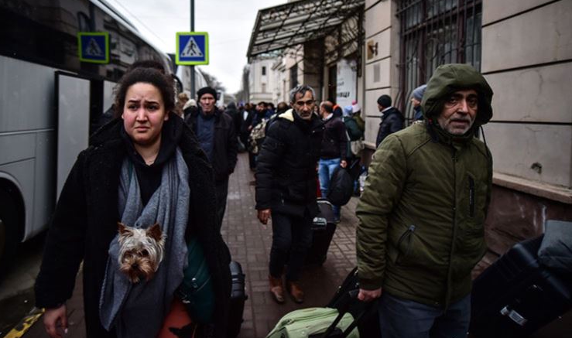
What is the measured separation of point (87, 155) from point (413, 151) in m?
1.55

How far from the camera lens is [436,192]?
2.28 meters

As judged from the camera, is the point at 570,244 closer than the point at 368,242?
No

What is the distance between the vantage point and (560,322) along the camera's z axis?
4007mm

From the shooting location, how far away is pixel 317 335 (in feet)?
9.24

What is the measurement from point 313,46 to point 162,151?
16.6 meters

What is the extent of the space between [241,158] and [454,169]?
15.9 metres

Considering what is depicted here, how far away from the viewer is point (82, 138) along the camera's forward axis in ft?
22.3

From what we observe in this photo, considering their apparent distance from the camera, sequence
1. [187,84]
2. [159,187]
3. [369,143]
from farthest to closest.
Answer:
[187,84], [369,143], [159,187]

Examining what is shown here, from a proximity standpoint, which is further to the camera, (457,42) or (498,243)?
(457,42)

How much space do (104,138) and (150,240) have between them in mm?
539

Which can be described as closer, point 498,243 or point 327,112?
point 498,243

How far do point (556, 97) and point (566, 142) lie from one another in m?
0.47

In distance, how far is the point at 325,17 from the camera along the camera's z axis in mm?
13704

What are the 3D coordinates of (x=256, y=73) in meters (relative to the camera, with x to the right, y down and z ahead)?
(-4.16, -13.46, 65.25)

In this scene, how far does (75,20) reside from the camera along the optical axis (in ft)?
21.2

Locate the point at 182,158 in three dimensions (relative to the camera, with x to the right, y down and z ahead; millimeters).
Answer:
(-489, -47, 2175)

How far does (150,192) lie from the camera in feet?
6.82

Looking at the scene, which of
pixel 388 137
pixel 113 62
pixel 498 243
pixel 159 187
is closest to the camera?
pixel 159 187

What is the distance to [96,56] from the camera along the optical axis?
730cm

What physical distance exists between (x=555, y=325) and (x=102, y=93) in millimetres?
7056

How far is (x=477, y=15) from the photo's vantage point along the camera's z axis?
6.32 meters

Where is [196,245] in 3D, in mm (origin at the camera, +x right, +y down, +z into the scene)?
(-425, 363, 2185)
